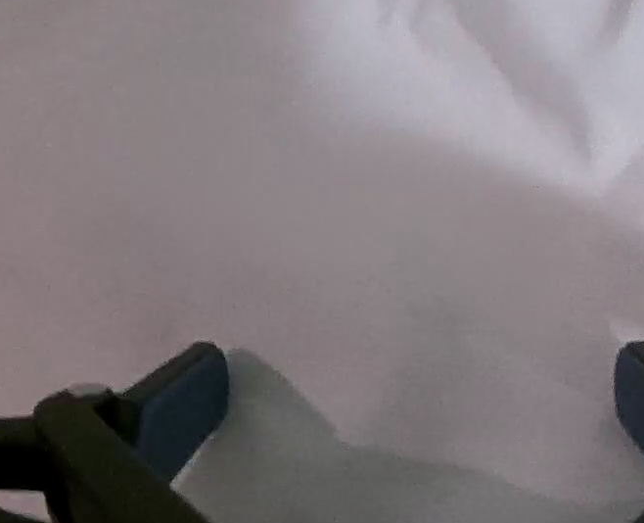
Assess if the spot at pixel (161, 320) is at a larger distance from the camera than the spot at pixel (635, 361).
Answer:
Yes.
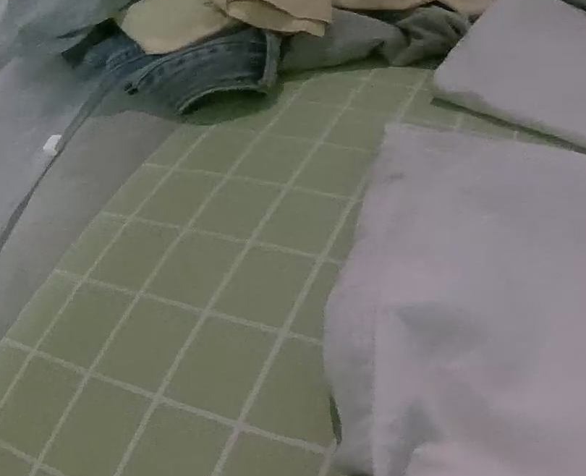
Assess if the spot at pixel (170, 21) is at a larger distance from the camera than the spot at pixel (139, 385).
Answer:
Yes.
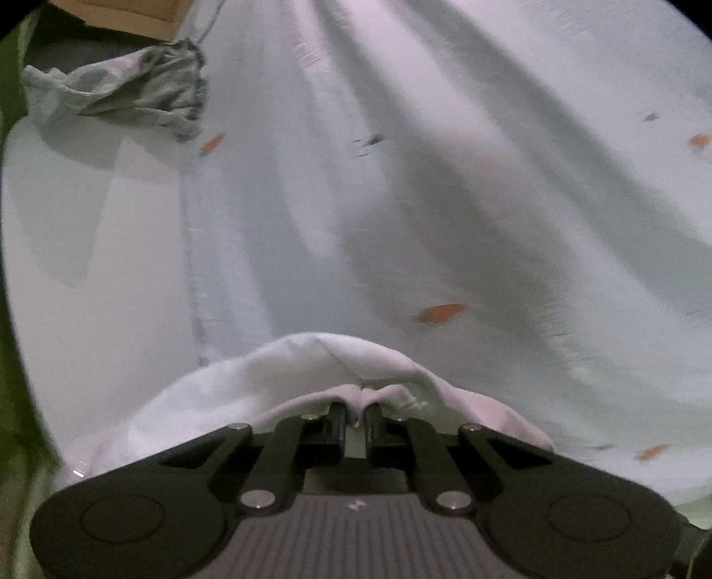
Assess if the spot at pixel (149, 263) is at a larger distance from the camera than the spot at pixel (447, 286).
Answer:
Yes.
